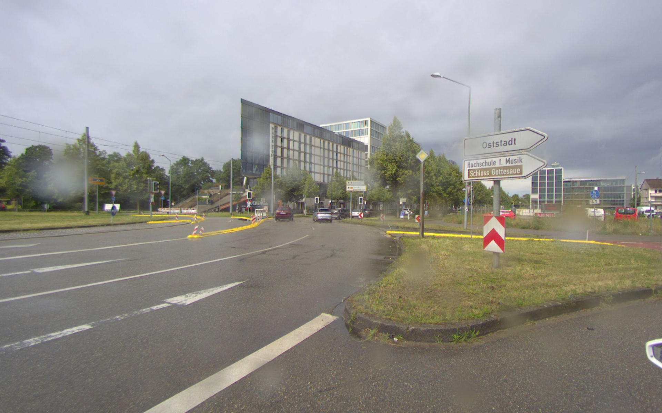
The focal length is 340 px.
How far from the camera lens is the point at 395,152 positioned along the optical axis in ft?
159

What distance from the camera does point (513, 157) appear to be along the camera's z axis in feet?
23.0

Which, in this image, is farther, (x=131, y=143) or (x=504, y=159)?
(x=131, y=143)

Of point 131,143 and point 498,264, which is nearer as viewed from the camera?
point 498,264

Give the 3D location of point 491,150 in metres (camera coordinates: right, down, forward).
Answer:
(3.45, -1.24, 7.41)

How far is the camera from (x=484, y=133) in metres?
7.49

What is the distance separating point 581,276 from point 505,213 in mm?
1802

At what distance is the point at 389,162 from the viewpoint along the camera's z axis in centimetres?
4825

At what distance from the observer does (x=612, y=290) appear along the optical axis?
5592 millimetres

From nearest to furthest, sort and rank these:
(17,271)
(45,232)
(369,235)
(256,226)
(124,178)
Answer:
(17,271) < (45,232) < (256,226) < (369,235) < (124,178)

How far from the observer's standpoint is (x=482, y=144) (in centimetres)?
750

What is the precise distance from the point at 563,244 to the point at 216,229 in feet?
46.6

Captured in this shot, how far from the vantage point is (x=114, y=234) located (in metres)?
13.5

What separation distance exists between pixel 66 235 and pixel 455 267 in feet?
44.3

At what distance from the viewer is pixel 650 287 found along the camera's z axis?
5984mm

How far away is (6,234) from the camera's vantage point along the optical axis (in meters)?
11.6

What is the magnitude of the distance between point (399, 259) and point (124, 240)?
30.1 feet

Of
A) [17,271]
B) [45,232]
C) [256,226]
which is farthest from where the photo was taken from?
[256,226]

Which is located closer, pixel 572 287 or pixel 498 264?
pixel 572 287

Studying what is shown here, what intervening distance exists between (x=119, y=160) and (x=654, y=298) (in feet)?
231

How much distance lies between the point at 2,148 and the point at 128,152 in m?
31.2

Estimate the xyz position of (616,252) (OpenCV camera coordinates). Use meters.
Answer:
(8.60, 1.27, 10.32)

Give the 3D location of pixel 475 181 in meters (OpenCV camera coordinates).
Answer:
(3.23, -0.59, 7.73)
